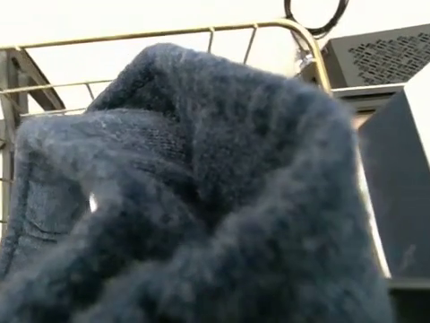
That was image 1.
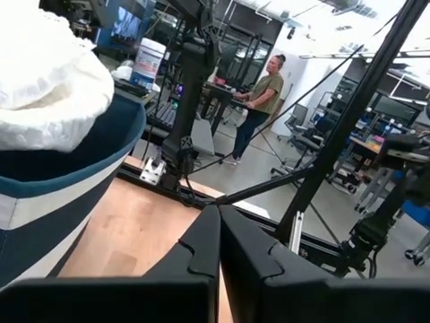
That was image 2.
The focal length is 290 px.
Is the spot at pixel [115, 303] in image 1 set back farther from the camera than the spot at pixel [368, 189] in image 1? No.
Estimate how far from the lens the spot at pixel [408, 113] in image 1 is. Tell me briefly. Close to 203 mm.
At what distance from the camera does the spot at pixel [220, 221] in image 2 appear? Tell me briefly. About 91 mm.
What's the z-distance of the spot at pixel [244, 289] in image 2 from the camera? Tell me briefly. About 72 mm.
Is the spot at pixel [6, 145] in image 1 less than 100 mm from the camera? No.
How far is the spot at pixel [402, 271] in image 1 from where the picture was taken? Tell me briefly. About 219 mm.
